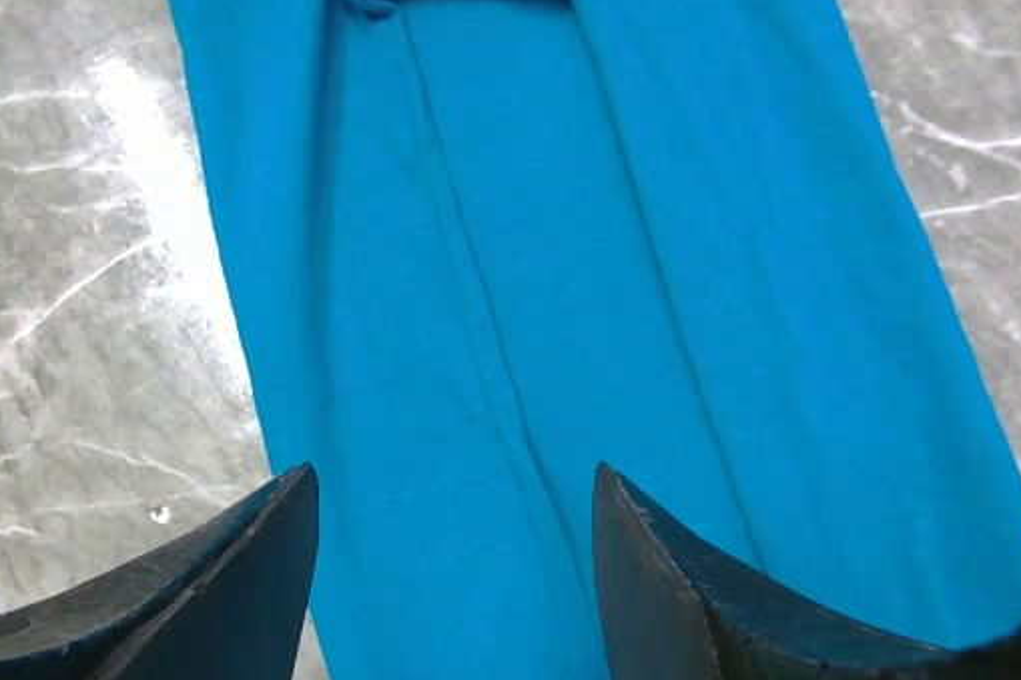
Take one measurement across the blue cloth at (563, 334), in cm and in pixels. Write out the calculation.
True span ≈ 24.4 cm
Edges: (267, 442), (913, 209)
Span in the image = sqrt((913 - 267)^2 + (442 - 209)^2) = 687 px
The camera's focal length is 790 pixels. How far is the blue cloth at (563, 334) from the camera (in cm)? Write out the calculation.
Distance from the camera = focal length * true span / span in the image = 790 * 24.4 / 687 = 28.1 cm
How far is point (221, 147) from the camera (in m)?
0.290
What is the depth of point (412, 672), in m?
0.280
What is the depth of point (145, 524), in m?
0.290
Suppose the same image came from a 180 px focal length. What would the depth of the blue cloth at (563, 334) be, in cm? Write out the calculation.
Distance from the camera = focal length * true span / span in the image = 180 * 24.4 / 687 = 6.4 cm
